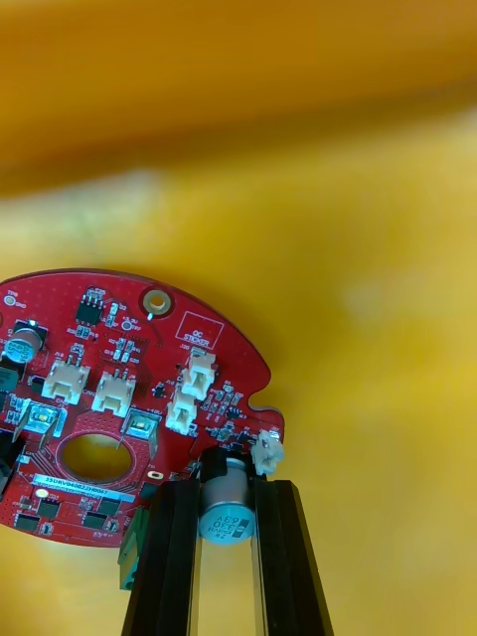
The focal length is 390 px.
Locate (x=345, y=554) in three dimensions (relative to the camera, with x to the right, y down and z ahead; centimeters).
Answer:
(4.7, 10.0, 15.6)

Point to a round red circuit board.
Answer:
(129, 398)

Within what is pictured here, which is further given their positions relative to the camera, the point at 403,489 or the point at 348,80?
the point at 403,489

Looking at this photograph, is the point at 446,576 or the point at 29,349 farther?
the point at 446,576

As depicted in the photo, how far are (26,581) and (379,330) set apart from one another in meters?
0.16

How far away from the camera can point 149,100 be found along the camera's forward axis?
0.317 feet

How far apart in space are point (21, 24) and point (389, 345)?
13.2 centimetres

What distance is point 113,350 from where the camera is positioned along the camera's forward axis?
0.319 feet

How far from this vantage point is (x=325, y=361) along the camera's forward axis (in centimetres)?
12.6

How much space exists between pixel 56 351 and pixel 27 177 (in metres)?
0.04

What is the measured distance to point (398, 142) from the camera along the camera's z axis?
106 mm

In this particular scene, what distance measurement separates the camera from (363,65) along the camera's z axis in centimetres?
9.9

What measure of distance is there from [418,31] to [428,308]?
7.7cm

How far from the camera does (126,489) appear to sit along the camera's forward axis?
0.11 m

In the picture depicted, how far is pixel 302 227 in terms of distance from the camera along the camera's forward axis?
0.364 feet

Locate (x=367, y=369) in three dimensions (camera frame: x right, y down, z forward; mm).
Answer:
(46, 20, 129)

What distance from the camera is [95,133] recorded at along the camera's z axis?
97 millimetres

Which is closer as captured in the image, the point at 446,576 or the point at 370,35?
the point at 370,35
